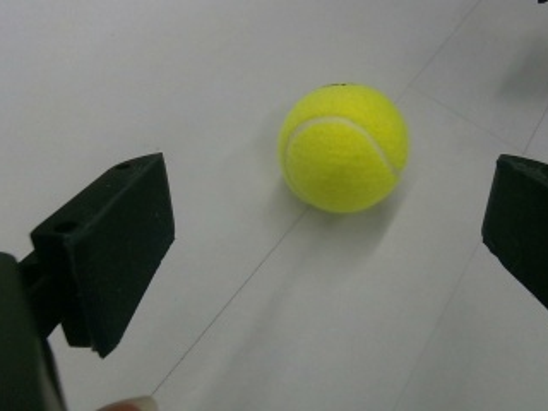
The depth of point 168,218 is 10 centimetres.
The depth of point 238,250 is 20 centimetres.
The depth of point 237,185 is 22 centimetres.
